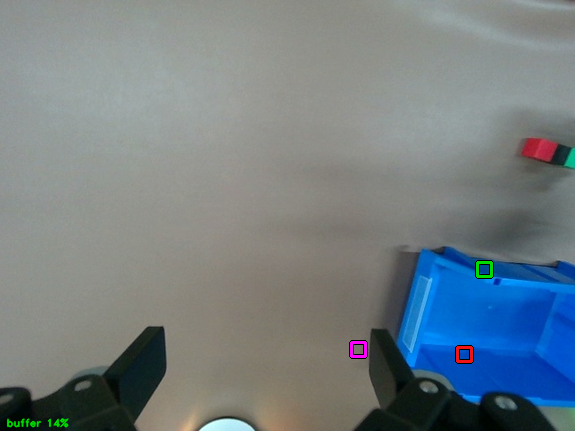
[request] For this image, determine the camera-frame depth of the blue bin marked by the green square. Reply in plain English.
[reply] The camera is separated from the blue bin marked by the green square by 607 millimetres.
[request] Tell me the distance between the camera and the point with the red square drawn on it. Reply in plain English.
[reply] Along the camera's viewing axis, the point with the red square drawn on it is 741 millimetres out.
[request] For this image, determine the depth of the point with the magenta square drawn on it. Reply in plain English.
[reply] Looking through the camera, the point with the magenta square drawn on it is about 736 millimetres away.
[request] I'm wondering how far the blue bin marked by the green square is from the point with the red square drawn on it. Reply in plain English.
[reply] Going straight from the point with the red square drawn on it to the blue bin marked by the green square covers 245 millimetres.
